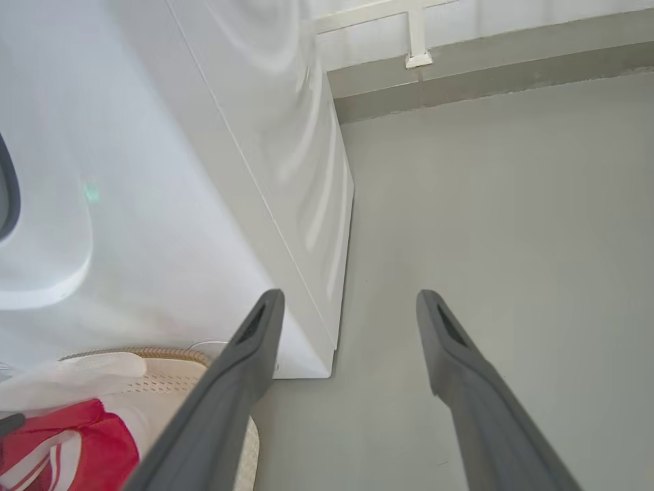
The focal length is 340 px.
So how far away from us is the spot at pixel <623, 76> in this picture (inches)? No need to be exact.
27 in.
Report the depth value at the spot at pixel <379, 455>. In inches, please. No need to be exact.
14 in.
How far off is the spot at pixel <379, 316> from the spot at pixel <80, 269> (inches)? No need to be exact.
14 in.
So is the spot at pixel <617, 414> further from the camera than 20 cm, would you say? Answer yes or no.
Yes.
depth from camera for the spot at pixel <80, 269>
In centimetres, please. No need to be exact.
31 cm.
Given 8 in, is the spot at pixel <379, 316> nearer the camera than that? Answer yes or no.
No.
